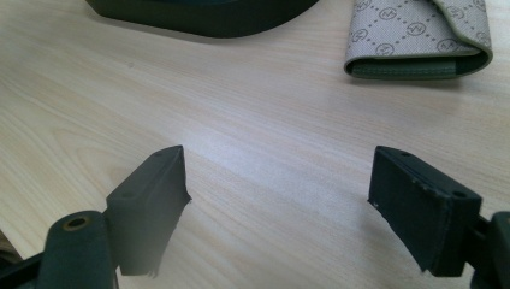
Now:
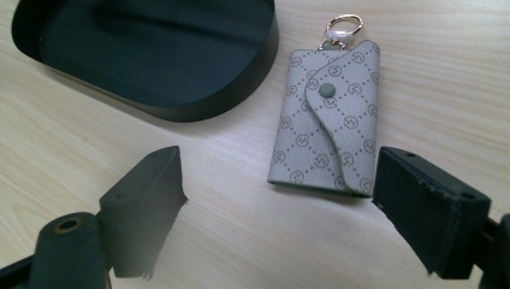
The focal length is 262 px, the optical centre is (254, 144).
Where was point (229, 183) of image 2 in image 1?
[293, 83]
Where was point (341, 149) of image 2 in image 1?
[445, 4]
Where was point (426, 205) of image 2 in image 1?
on the gripper
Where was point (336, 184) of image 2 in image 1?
[439, 48]
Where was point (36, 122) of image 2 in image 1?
[82, 57]
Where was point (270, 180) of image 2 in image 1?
[348, 60]
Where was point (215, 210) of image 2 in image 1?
[278, 110]
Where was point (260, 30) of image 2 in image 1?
out of view
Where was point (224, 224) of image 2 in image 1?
[289, 123]
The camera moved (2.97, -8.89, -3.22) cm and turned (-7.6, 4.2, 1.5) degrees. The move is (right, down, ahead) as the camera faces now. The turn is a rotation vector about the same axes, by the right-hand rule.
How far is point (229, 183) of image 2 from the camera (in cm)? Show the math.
Same point in image 1: (293, 83)
Lens distortion: small
With the camera's turn undone = (293, 83) rotated by (7.6, -4.2, -1.5) degrees = (273, 45)
Parallax in y = 45 - 183 = -138 px
Pixels from centre = 45 - 144 = -99 px
Depth = (focal length * move down - pixels from centre * move ahead) / parallax = (262 * (-8.89) - (-99) * (-3.22)) / (-138) = (-2329.18 - 318.78) / (-138) = -2647.96 / (-138) = 19.2 cm
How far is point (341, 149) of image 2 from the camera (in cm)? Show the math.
Same point in image 1: (445, 4)
Lens distortion: small
With the camera's turn undone = (445, 4) rotated by (7.6, -4.2, -1.5) degrees = (427, -41)
Parallax in y = -41 - 149 = -190 px
Pixels from centre = -41 - 144 = -185 px
Depth = (focal length * move down - pixels from centre * move ahead) / parallax = (262 * (-8.89) - (-185) * (-3.22)) / (-190) = (-2329.18 - 595.7) / (-190) = -2924.88 / (-190) = 15.4 cm
